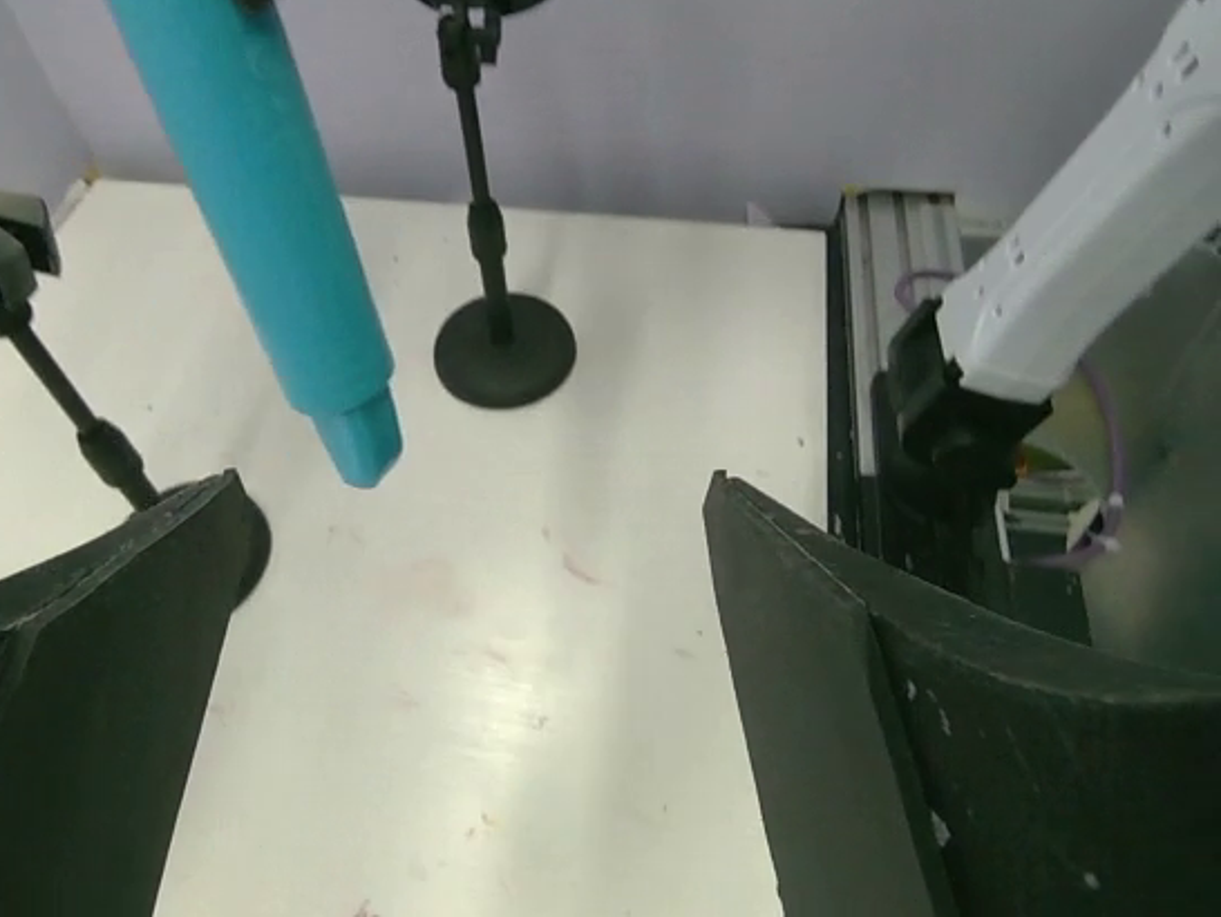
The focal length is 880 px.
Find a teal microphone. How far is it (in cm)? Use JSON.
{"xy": [215, 61], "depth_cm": 18.5}
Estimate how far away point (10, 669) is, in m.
0.08
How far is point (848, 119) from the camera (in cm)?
71.6
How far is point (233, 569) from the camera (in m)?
0.15
